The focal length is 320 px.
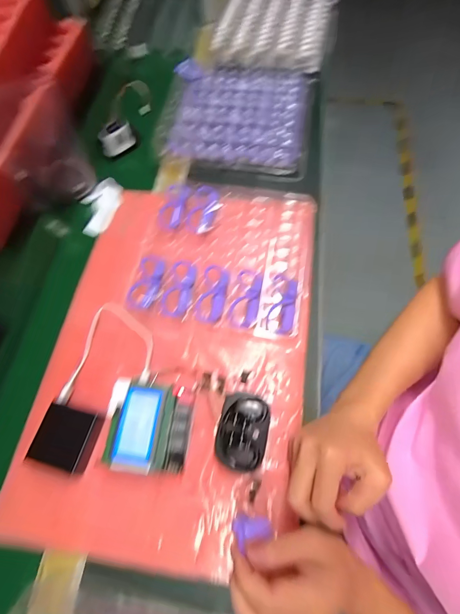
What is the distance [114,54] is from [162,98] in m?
0.123

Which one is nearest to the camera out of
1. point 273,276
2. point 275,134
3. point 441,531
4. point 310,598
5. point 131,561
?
point 310,598

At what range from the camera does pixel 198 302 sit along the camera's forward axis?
43.6 centimetres

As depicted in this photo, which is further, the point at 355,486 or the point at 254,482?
the point at 254,482

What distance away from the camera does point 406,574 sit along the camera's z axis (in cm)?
40.5

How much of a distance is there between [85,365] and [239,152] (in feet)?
1.380

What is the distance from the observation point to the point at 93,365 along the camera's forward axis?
42.6 centimetres

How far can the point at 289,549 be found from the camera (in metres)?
0.295

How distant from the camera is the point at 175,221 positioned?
0.515m

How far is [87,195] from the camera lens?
56.6cm

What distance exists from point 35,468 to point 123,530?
125 mm

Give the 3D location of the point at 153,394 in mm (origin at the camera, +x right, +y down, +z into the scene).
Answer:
(-91, 104, 379)

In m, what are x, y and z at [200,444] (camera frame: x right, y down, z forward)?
(-0.037, 0.169, 0.390)

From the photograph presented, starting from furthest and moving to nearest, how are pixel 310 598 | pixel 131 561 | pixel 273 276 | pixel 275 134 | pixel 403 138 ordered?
pixel 403 138, pixel 275 134, pixel 273 276, pixel 131 561, pixel 310 598

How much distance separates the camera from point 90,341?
1.432 ft

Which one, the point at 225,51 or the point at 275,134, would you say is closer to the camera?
the point at 275,134

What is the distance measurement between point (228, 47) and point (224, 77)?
4.00 inches

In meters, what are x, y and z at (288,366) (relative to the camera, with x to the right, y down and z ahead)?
(0.078, 0.079, 0.424)

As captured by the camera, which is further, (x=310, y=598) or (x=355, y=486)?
(x=355, y=486)

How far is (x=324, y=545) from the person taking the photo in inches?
11.96

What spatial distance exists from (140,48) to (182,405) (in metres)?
0.760

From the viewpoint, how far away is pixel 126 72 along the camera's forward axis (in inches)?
28.18

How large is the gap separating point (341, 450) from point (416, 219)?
1469 millimetres
